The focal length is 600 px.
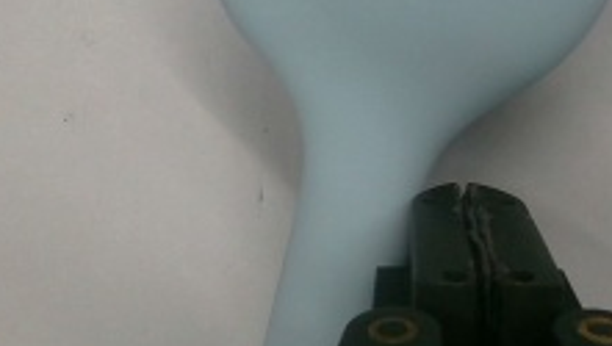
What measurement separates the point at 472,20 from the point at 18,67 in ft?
0.34

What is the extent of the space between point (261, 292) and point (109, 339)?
0.03m

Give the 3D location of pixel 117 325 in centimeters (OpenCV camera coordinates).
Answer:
(-3.8, 3.1, 12.9)

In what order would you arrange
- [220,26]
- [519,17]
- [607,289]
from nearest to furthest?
[519,17] < [607,289] < [220,26]

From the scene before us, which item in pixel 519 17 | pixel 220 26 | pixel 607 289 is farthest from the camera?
pixel 220 26

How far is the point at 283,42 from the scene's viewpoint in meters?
0.08

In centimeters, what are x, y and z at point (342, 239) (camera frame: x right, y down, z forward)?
(0.5, 1.0, 8.6)

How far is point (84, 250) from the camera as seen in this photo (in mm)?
132

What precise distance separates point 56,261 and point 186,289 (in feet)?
0.09

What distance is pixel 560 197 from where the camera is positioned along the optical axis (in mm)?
118

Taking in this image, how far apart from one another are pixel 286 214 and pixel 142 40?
0.159 feet

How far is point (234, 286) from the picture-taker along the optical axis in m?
0.13

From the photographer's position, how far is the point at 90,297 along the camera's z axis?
0.13 meters

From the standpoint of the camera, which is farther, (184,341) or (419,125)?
(184,341)

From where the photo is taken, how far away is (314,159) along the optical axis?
0.09 metres

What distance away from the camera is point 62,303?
0.13 metres

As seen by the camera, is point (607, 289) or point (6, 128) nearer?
point (607, 289)

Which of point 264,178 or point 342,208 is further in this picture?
point 264,178

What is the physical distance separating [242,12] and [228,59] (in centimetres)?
4.9

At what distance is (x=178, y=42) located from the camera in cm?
13.6

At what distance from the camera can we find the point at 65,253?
0.437ft

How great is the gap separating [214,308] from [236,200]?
0.074 feet

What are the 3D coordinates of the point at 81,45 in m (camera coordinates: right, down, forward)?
(-0.046, -0.026, 0.140)
